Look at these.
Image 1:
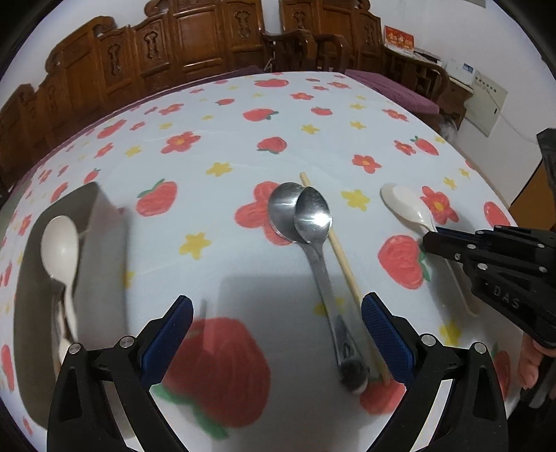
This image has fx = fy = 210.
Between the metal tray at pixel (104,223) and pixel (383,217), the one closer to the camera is the metal tray at pixel (104,223).
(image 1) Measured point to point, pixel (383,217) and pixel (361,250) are 0.045 m apart.
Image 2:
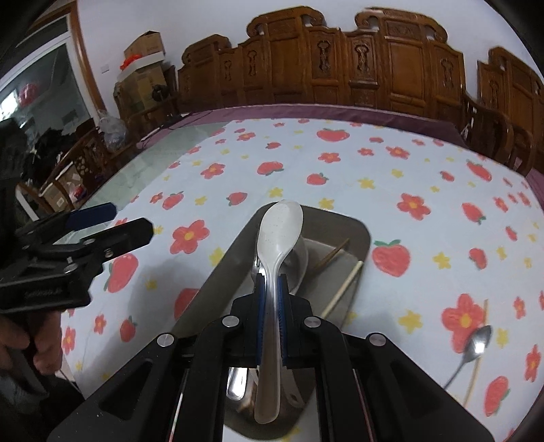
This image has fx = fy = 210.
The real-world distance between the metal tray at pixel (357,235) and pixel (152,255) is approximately 0.290 m.
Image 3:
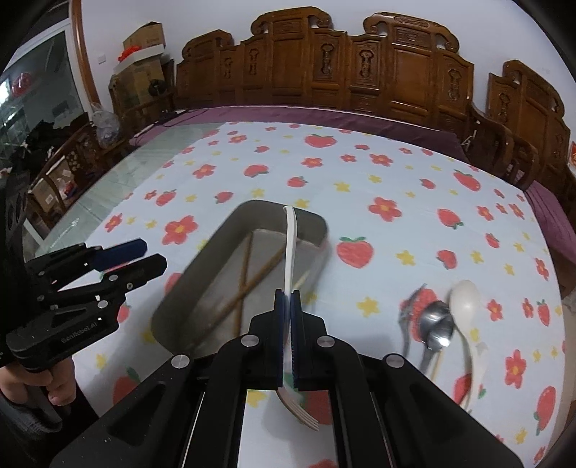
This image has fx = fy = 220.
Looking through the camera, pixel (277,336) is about 0.086 m away.
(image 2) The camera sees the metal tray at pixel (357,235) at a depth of 0.196 m.
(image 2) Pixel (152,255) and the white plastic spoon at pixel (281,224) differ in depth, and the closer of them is the white plastic spoon at pixel (281,224).
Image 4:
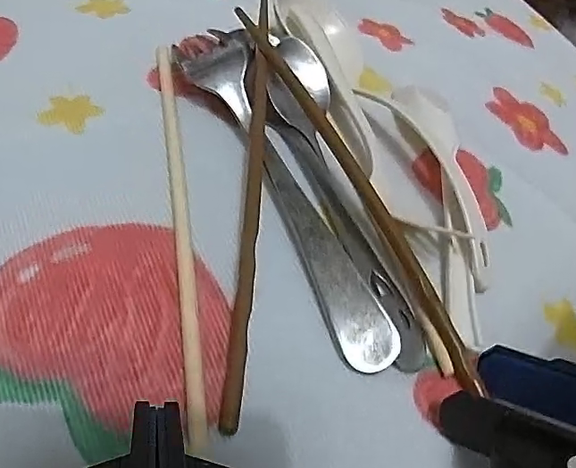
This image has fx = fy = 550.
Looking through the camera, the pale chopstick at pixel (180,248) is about 0.177 m away.
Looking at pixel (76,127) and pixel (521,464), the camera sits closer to pixel (521,464).
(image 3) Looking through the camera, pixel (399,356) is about 0.066 m away.
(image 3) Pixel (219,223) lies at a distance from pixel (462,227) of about 0.414 m.
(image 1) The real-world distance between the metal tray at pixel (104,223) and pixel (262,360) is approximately 0.156 m.
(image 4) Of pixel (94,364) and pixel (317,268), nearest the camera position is pixel (94,364).
